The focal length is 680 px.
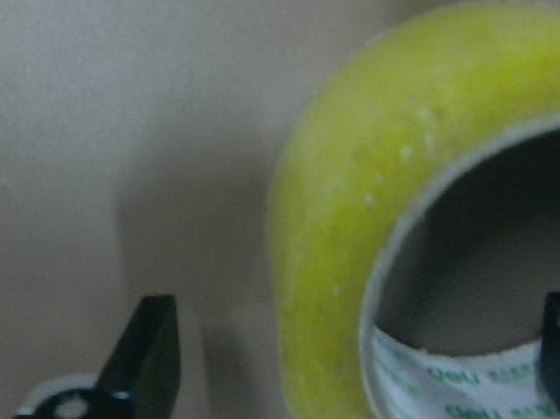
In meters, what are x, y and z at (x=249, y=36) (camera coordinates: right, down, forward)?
(-0.007, -0.039, 0.153)

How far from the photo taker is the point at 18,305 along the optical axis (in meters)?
0.174

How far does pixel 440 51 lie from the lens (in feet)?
0.400

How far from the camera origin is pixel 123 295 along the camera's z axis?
17.4cm

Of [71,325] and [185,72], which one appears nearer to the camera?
[185,72]

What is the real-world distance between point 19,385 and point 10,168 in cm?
5.9

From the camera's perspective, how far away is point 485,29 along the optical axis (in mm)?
122

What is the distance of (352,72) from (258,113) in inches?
1.02

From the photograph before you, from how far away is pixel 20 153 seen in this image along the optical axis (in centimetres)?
16.0

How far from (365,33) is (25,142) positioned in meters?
0.083

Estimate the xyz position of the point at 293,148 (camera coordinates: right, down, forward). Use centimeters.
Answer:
(0.3, -1.4, 15.2)

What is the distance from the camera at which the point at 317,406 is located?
5.00 inches

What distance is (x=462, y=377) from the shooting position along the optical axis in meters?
0.176

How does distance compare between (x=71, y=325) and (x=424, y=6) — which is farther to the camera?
(x=71, y=325)

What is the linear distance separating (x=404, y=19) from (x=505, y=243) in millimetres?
64

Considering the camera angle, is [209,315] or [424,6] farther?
[209,315]

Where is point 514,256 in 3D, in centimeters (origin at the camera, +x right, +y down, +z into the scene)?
(6.1, 1.2, 17.6)

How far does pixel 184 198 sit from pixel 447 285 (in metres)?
0.072

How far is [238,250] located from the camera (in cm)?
17.2

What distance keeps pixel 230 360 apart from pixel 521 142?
0.307ft

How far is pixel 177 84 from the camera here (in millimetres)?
156
